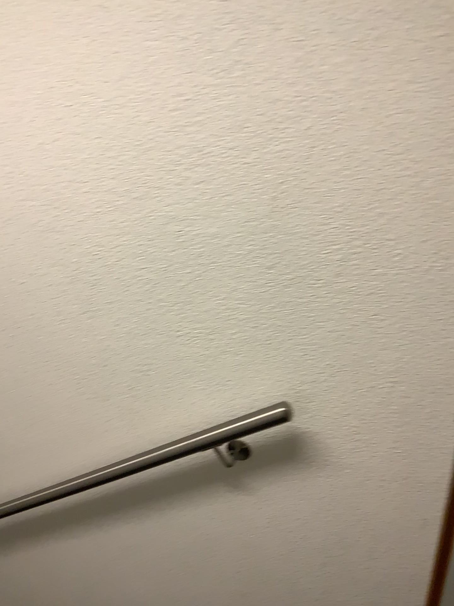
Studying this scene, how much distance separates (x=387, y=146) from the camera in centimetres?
84

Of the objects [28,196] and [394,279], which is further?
[28,196]

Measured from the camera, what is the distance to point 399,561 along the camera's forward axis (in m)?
1.15

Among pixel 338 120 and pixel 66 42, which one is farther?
pixel 66 42

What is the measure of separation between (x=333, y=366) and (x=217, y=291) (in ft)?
0.93

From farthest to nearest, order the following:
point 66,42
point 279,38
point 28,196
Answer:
1. point 28,196
2. point 66,42
3. point 279,38

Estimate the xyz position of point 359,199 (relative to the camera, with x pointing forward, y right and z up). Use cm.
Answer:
(88, 23, 17)

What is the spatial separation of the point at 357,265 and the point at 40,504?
46.2 inches

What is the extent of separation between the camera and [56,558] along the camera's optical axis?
5.13 ft

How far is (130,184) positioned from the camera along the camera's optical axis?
1.02m

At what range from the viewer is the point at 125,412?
4.06 feet

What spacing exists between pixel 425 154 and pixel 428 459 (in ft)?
2.02

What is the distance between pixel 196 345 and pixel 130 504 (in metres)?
0.56

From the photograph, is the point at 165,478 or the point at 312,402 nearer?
the point at 312,402

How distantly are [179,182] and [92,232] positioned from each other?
24 centimetres

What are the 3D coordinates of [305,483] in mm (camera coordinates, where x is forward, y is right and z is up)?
(1149, 181, -426)

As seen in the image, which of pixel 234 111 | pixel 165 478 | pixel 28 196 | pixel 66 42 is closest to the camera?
pixel 234 111

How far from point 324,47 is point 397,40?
0.37ft

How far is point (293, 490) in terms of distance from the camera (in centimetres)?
117

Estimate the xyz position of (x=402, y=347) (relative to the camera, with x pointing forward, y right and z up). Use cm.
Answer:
(97, 34, -10)

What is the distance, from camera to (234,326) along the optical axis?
1065 millimetres

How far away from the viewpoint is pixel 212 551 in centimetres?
133

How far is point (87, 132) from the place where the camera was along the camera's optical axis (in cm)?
101
